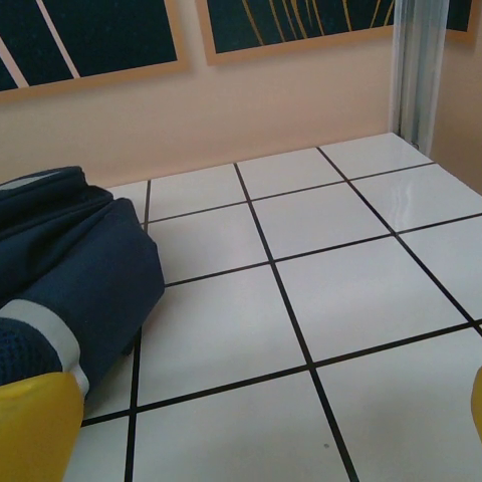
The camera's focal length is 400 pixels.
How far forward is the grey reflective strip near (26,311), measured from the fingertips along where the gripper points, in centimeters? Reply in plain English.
Roughly 7 centimetres ahead of the tips.

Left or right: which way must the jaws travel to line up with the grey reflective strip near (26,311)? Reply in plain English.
Hmm, left.

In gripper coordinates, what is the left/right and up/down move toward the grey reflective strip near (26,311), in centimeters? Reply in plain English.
It's 10 centimetres to the left and 3 centimetres down in the gripper's frame.

